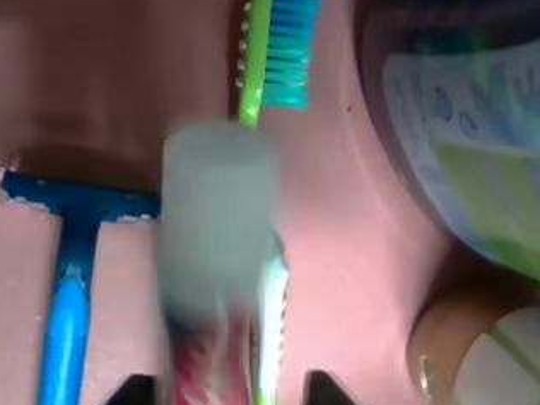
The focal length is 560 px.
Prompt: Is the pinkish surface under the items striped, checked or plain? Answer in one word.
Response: Plain

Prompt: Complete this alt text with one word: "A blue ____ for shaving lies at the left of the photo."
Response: Razor

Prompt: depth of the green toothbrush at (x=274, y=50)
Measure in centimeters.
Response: about 14.1 centimeters

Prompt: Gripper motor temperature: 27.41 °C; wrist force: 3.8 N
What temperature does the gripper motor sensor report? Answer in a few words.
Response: 27.41 °C

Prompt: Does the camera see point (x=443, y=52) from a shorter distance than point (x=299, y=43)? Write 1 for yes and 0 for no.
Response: 1

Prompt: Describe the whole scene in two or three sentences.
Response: Several personal care items are seen from above on a pinkish surface, including a blue razor on the left and a green toothbrush with teal bristles. A blurry object with a pale greyish end is near the middle, close to the dark gripper tips at the bottom edge. On the right are a large dark rounded container with a label and part of a brownish-orange item with a whitish top.

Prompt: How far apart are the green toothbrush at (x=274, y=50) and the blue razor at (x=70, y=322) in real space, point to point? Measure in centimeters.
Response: about 8.8 centimeters

